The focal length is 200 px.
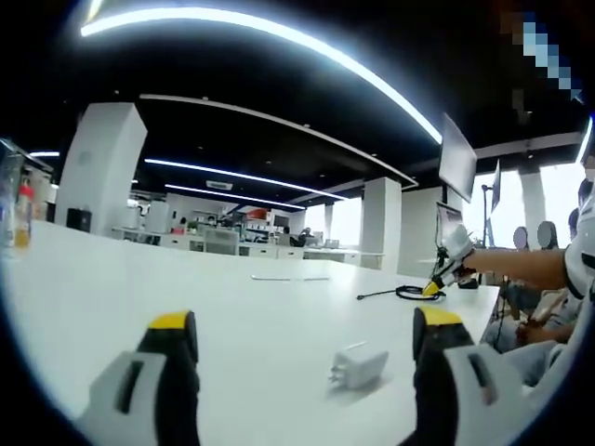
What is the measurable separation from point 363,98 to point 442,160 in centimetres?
226.0

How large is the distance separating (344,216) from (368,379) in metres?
6.457

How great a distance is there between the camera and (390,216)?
183.13 inches

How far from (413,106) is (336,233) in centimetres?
501.2

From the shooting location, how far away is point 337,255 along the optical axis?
11.334ft

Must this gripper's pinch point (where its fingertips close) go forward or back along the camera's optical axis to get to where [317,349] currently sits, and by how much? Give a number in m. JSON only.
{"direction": "forward", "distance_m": 0.087}

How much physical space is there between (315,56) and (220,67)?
121.7cm

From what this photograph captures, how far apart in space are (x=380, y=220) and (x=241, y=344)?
491.9cm

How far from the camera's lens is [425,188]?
4956 millimetres

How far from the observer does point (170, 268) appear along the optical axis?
0.522 meters

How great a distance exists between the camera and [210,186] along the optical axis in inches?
222.21

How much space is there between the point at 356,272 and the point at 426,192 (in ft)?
17.600

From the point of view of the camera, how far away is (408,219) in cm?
533.6

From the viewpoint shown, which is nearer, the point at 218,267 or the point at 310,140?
the point at 218,267

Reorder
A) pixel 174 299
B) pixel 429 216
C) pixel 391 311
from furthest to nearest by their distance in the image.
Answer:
pixel 429 216, pixel 391 311, pixel 174 299

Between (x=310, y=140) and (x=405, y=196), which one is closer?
(x=310, y=140)

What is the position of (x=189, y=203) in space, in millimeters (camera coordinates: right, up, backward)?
(-3608, 567, -5531)

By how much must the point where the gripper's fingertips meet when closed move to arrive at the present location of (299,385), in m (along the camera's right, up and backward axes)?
(0.001, -0.105, -0.013)

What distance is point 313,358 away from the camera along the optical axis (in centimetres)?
19.0

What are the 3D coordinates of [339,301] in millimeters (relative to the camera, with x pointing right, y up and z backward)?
(91, -191, -436)

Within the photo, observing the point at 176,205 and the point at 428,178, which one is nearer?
the point at 428,178

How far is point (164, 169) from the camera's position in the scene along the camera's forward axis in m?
4.732

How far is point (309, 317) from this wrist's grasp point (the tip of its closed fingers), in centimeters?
23.8

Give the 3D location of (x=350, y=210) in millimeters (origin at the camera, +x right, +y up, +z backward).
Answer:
(1631, 370, -6341)

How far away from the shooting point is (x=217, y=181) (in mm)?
5651

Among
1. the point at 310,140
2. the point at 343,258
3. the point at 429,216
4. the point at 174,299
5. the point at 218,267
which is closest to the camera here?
the point at 174,299

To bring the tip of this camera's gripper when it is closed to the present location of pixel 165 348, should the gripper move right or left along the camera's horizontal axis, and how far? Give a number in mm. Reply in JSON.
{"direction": "left", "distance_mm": 58}
